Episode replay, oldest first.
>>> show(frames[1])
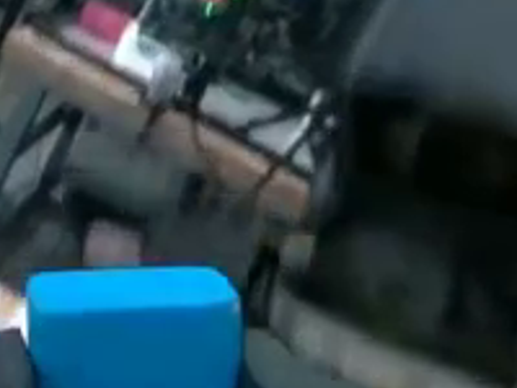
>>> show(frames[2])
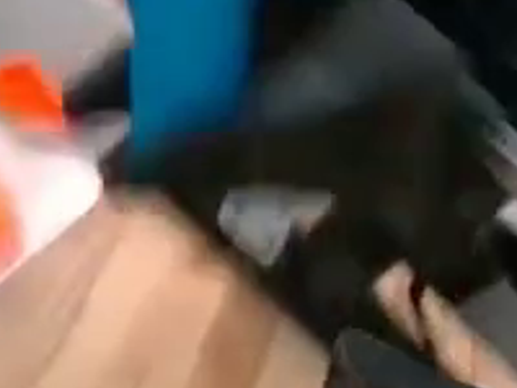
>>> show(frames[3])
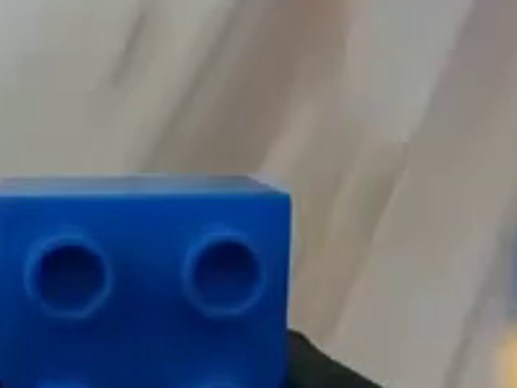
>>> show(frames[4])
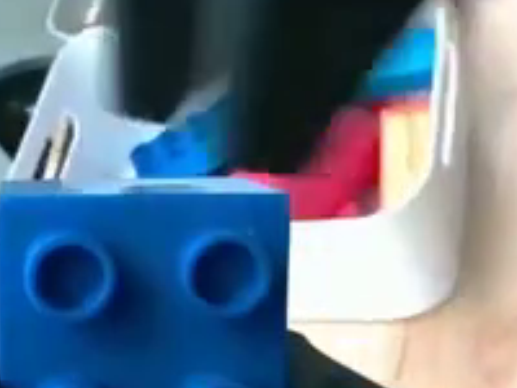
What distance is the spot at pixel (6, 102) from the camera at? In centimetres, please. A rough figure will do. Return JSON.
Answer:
{"result_cm": 52}
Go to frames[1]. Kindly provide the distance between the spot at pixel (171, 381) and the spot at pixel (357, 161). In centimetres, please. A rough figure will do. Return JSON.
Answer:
{"result_cm": 11}
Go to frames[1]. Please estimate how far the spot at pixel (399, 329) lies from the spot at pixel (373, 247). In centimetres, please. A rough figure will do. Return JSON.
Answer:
{"result_cm": 2}
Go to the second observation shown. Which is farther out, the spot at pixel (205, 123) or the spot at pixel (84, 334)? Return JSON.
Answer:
{"result": "spot at pixel (84, 334)"}
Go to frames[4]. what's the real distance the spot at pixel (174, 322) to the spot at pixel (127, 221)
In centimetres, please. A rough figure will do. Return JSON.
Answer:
{"result_cm": 1}
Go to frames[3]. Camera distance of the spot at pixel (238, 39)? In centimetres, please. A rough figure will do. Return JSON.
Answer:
{"result_cm": 29}
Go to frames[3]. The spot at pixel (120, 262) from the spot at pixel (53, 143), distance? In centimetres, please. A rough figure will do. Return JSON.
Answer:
{"result_cm": 16}
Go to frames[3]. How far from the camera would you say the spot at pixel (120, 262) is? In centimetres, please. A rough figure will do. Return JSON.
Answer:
{"result_cm": 8}
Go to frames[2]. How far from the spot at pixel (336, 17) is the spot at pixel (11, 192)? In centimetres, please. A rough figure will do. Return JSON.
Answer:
{"result_cm": 22}
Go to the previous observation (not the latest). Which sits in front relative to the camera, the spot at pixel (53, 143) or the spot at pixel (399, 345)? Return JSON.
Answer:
{"result": "spot at pixel (53, 143)"}
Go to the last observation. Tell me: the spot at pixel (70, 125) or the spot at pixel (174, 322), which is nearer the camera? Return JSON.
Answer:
{"result": "spot at pixel (174, 322)"}
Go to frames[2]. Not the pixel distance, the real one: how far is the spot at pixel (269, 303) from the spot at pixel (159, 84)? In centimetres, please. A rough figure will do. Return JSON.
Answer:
{"result_cm": 39}
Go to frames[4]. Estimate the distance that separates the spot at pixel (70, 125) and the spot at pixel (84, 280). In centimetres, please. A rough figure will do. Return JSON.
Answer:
{"result_cm": 37}
